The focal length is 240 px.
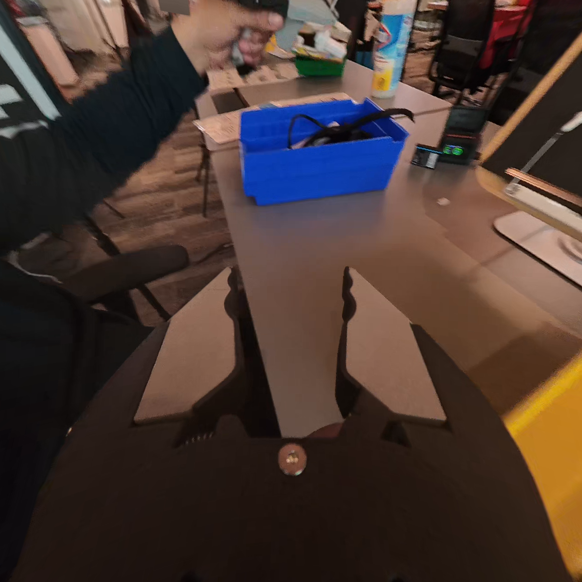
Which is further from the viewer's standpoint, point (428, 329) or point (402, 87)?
point (402, 87)

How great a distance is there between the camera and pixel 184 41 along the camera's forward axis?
1.054 ft

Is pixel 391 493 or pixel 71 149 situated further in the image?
pixel 71 149

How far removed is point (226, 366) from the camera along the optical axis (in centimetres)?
7.4

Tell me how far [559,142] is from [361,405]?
0.43 metres

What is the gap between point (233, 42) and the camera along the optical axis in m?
0.33

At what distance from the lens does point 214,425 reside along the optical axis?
0.07 m

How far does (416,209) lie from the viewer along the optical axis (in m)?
0.45

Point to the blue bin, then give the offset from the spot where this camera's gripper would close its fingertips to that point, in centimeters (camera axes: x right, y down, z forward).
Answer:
(315, 170), offset (4.3, -19.9, 28.0)

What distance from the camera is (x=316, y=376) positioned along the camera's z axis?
0.901 ft

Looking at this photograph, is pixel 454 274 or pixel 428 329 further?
pixel 454 274

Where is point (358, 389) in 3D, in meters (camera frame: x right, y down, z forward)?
(0.019, 0.027, 0.068)

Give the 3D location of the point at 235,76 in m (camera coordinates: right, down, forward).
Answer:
(-0.254, -0.974, 1.109)

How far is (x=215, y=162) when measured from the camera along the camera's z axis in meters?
0.60

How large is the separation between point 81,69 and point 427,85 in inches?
233.17

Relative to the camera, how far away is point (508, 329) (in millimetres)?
297

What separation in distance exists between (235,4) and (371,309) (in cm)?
41.1

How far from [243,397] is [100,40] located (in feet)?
23.91
